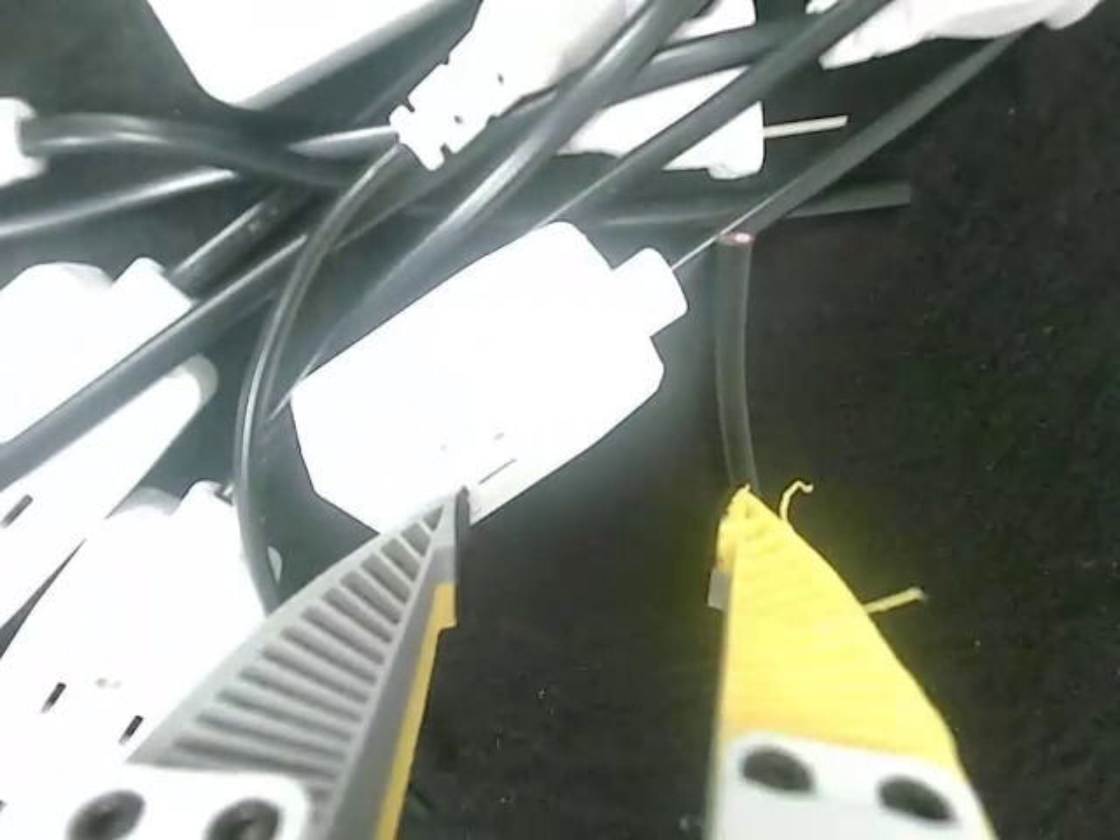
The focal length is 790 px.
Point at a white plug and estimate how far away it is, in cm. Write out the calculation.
Pixel: (490, 377)
Opposite edges: (321, 494), (666, 264)
Apparent size = √((666 - 321)² + (494 - 264)²) = 415 px
Physical size ≈ 6.0 cm
Distance = focal length · physical size / apparent size = 790 · 6.0 / 415 = 11.4 cm
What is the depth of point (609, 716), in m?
0.148
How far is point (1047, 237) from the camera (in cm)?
12.7
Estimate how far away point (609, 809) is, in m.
0.155
